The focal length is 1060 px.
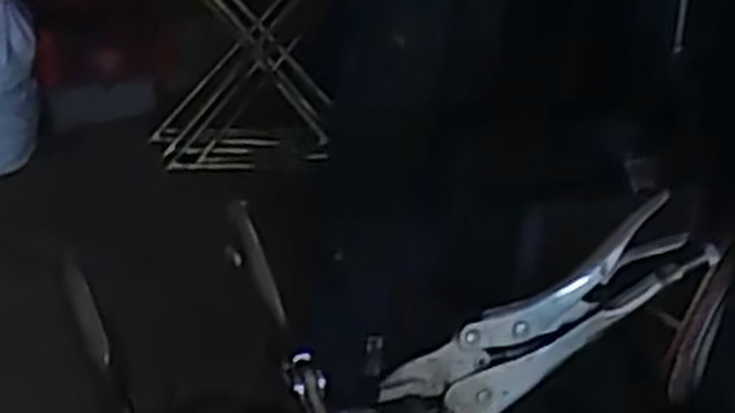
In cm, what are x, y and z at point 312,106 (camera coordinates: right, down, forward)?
(-13.5, -24.2, 257.4)

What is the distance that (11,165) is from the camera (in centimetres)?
244.2

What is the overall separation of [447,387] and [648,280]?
4.48 inches

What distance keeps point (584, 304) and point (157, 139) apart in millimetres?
2205

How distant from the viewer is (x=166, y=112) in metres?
2.61

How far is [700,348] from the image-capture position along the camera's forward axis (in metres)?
0.58

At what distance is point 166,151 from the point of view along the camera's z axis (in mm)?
2625

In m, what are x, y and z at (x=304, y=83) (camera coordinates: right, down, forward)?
(-0.155, -0.299, 2.580)

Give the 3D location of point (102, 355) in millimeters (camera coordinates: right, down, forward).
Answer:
(-118, 66, 465)

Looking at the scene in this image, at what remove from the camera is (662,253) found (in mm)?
526

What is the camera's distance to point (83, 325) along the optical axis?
465 mm

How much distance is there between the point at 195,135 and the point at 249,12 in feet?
1.10

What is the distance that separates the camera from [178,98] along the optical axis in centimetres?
263.4

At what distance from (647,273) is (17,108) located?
204.6 cm

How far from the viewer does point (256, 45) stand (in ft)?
8.62

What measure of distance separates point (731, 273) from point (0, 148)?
7.036ft

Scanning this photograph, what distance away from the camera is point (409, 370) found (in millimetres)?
471
